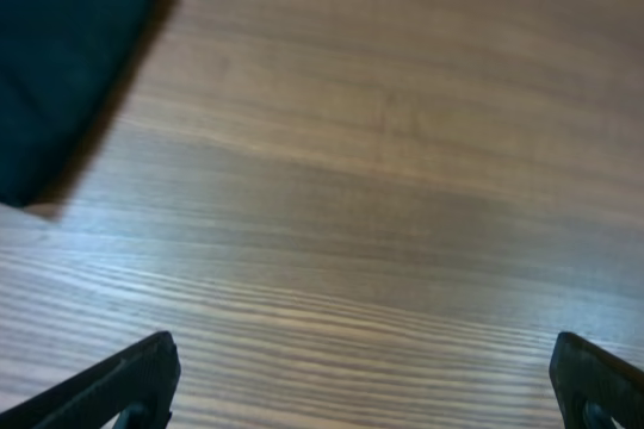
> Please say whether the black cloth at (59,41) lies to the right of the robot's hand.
no
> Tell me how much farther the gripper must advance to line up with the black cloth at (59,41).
Approx. 272 millimetres.
